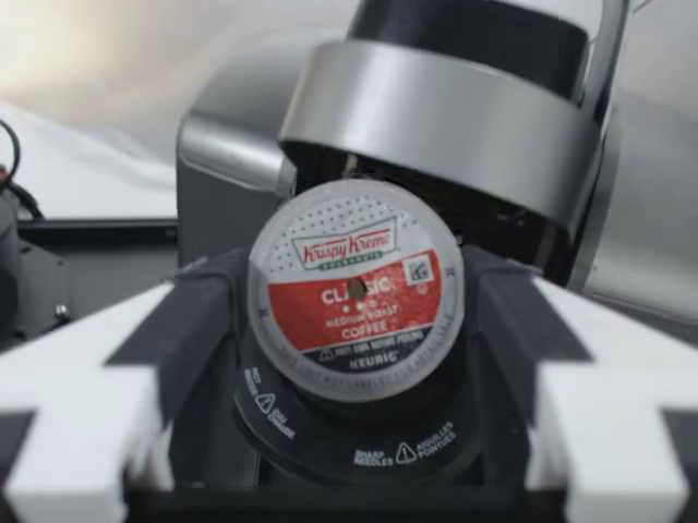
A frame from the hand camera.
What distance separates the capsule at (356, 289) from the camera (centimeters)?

12.1

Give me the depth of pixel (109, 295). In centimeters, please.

62.1

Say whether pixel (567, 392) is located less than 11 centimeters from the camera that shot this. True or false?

True.

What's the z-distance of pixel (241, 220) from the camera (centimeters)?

29.9

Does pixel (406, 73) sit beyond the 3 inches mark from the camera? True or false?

True.

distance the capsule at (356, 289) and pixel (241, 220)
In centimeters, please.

18.6

